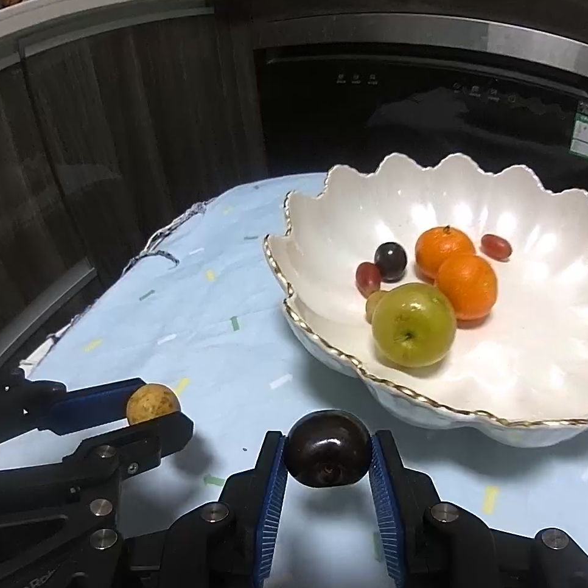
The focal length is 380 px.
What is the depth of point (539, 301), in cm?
25.3
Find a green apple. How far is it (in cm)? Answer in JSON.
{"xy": [414, 323], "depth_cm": 19.3}
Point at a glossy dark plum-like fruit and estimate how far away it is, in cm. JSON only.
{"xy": [327, 447], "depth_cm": 10.7}
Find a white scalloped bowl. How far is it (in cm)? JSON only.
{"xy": [577, 342], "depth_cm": 21.9}
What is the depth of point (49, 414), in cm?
12.1
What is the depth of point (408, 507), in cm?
8.3
